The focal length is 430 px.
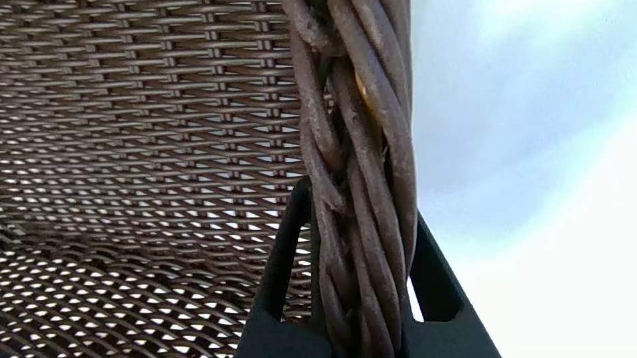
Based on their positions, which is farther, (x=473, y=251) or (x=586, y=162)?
(x=473, y=251)

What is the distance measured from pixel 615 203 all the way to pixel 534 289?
64mm

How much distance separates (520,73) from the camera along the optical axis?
8.33 inches

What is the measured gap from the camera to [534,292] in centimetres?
24.8

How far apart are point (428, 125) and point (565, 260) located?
0.347 feet

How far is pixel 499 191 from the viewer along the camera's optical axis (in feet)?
0.769

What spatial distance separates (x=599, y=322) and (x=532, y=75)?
145 mm

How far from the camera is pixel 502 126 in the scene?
0.729 ft

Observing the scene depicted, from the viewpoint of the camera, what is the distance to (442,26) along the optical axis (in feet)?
0.707

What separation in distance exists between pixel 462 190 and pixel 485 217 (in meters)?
0.020

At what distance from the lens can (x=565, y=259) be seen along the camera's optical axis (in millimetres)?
237

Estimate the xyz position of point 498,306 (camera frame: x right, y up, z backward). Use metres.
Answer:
(0.108, -0.077, -0.258)

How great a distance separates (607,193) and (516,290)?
0.072m

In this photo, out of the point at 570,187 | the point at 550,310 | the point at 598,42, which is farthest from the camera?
the point at 550,310

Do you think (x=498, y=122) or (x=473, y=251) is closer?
(x=498, y=122)

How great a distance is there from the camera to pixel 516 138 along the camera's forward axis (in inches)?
8.75

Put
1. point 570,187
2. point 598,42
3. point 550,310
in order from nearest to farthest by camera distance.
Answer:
point 598,42, point 570,187, point 550,310

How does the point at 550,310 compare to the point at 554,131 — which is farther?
the point at 550,310

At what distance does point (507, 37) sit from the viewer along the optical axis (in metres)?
0.208

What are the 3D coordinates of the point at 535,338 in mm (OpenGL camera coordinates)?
(130, -96, -257)

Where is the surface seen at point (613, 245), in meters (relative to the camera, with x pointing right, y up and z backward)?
(0.153, -0.035, -0.227)

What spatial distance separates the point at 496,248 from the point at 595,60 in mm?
106

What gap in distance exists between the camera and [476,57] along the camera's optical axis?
0.215 meters
